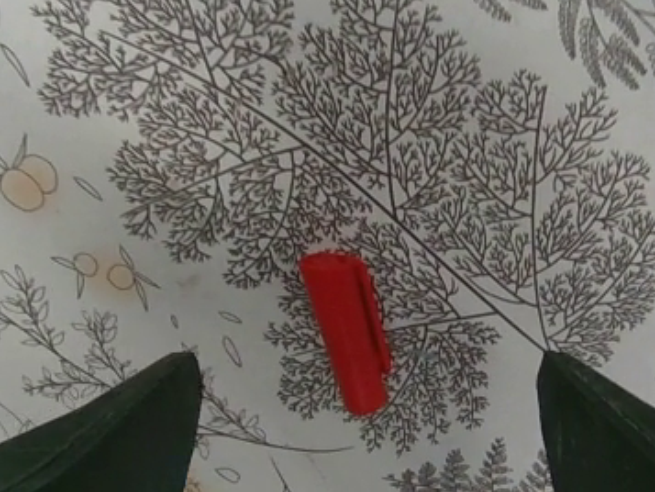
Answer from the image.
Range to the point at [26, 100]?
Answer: Approx. 16.6 centimetres
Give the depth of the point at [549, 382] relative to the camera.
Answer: Approx. 13.7 centimetres
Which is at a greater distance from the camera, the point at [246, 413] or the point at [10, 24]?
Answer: The point at [246, 413]
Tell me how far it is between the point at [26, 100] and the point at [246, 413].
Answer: Approx. 9.3 centimetres
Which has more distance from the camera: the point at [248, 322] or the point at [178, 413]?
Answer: The point at [248, 322]
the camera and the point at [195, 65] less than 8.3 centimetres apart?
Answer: Nope
